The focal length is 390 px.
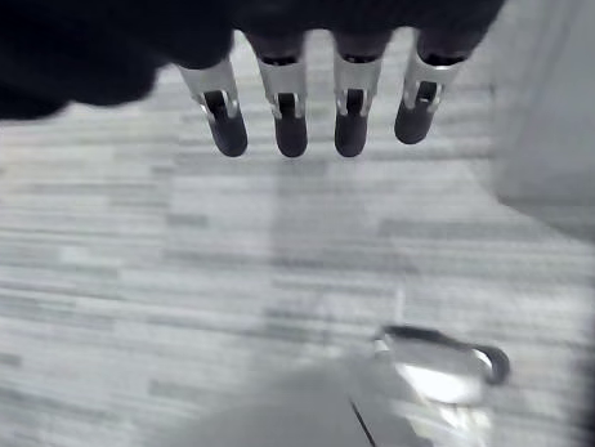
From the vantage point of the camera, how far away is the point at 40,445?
0.736 m

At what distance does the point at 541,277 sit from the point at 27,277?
0.946 m

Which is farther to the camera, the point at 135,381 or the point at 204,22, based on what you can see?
the point at 135,381

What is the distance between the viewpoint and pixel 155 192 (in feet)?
2.485

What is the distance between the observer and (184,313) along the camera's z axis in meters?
0.696

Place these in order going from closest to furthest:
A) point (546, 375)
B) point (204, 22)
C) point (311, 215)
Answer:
point (204, 22) → point (546, 375) → point (311, 215)

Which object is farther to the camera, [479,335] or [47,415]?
[47,415]

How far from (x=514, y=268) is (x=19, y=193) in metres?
0.974

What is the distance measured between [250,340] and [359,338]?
181mm

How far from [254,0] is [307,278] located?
64.5 centimetres

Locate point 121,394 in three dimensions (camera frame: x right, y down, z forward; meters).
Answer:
(-0.317, 0.310, 0.705)

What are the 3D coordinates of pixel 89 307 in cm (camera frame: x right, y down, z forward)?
(-39.8, 16.1, 75.8)

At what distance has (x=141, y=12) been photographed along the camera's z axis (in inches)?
1.81

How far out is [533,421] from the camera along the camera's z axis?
0.536 metres

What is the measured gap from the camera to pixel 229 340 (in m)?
0.658

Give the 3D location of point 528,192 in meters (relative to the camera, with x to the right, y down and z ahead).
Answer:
(0.345, -0.046, 0.573)

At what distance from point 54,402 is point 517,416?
2.641 feet

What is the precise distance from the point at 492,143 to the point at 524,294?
0.233m

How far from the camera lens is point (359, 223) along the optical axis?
0.664m

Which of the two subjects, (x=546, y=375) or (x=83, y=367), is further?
(x=83, y=367)

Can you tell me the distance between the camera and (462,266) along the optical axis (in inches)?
23.27

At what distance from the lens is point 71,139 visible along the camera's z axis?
84.3 centimetres

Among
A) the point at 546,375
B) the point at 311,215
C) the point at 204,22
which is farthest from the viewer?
the point at 311,215
